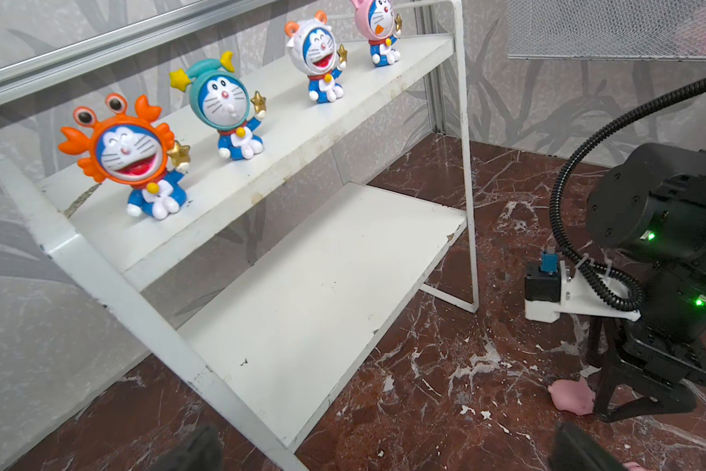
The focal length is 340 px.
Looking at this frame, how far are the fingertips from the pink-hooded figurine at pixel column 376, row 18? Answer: 25.2 centimeters
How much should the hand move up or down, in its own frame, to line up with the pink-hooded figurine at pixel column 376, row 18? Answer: 11.6 centimeters up
